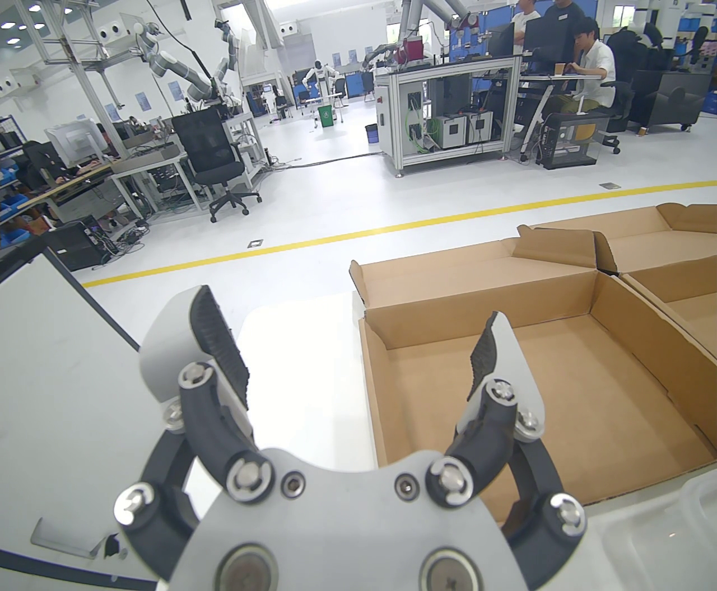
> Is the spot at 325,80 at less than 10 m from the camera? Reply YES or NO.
YES
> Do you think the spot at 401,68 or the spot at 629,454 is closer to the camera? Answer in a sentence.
Of the two, the spot at 401,68 and the spot at 629,454, the one nearest the camera is the spot at 629,454.
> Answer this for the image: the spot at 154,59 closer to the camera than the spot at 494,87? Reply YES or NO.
YES
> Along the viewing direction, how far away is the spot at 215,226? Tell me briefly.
The spot at 215,226 is at a depth of 2.71 m.
